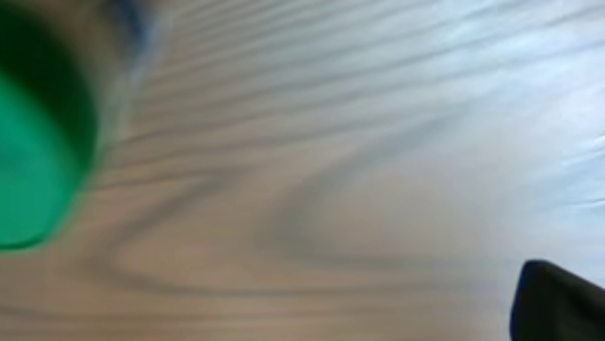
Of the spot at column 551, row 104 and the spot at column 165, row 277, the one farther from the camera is the spot at column 165, row 277.
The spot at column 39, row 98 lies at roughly 0.123 metres from the camera.
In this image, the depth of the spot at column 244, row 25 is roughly 0.200 metres.
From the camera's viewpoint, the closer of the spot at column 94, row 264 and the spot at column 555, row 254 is the spot at column 555, row 254.
